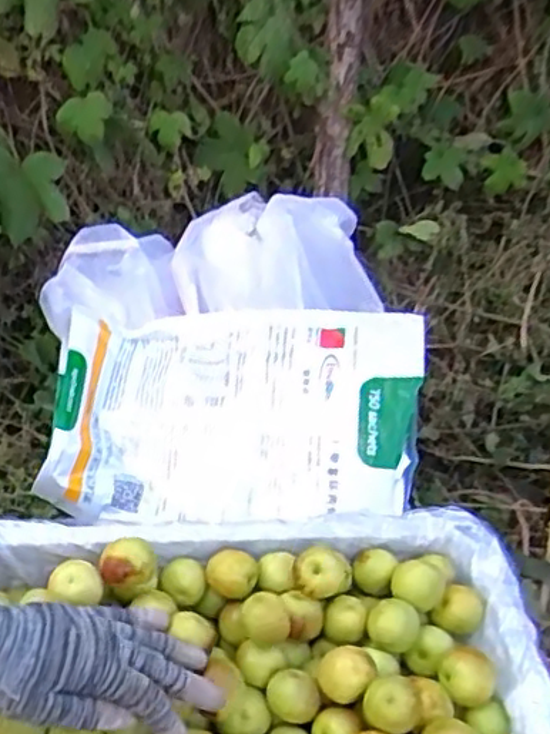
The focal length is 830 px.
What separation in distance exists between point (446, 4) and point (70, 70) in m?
0.47

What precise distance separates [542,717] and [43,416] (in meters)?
0.64

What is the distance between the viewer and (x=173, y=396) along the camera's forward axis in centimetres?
93.8

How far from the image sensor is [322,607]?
608 mm

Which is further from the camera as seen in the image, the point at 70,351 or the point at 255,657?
the point at 70,351

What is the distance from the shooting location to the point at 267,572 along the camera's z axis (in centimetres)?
62.6

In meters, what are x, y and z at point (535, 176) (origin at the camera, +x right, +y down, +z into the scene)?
(0.329, -0.239, 1.170)

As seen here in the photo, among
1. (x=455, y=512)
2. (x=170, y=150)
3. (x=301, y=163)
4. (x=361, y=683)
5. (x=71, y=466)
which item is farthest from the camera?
(x=301, y=163)

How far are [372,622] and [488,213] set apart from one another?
71.5 cm

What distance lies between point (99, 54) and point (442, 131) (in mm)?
472

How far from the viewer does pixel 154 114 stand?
1038mm

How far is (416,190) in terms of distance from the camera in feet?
4.18

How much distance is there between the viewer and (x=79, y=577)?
0.56 m

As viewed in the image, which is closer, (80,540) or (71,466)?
(80,540)

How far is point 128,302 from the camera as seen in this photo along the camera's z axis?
98.8 centimetres

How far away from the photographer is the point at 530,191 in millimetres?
1179

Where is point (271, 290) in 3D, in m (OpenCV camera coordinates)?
(-0.008, -0.089, 1.034)

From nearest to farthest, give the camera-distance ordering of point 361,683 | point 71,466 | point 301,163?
1. point 361,683
2. point 71,466
3. point 301,163

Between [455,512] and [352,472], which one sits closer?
[455,512]

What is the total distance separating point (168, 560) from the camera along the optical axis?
0.62m

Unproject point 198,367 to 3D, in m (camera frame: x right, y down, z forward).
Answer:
(-0.089, 0.002, 0.949)

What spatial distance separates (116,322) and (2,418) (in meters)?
0.18

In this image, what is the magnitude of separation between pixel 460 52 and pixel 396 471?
576 mm
